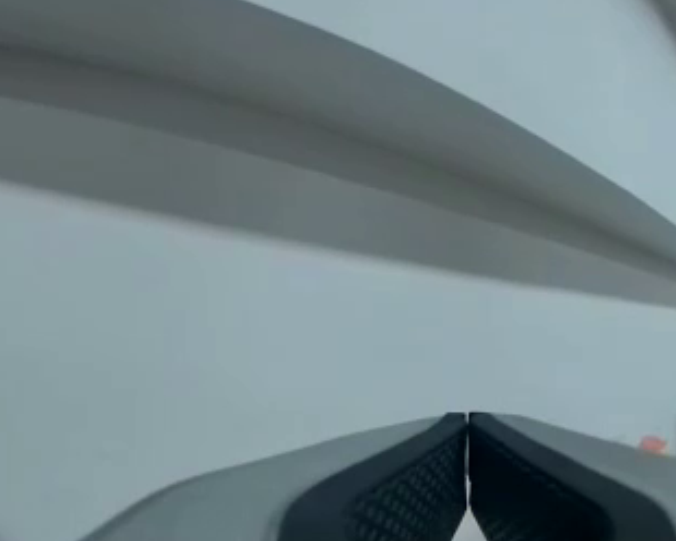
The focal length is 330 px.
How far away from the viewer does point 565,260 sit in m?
0.541

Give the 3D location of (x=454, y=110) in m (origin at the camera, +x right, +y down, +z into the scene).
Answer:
(0.121, -0.184, 0.334)

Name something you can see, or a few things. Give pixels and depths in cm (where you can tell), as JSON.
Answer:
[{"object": "pale wall", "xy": [214, 334], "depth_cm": 37.8}, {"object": "broad grey band", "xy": [260, 114]}]

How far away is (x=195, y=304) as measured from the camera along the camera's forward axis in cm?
37.7

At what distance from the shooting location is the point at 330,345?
0.407 m

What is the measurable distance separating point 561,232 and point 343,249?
1.482 ft

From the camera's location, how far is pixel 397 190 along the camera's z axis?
0.462 meters

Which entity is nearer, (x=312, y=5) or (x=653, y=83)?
(x=312, y=5)

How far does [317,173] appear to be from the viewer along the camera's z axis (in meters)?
0.434

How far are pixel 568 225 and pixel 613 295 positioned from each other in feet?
0.743

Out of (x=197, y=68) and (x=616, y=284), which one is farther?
(x=616, y=284)

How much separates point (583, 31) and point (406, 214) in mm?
555

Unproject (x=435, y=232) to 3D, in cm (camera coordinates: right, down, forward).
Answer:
(13.8, -5.6, 46.8)

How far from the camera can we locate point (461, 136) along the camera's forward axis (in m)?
0.384

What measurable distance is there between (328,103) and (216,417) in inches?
14.60

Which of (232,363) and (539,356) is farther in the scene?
(539,356)

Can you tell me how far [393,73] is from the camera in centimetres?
30.2

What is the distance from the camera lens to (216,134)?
0.406 m
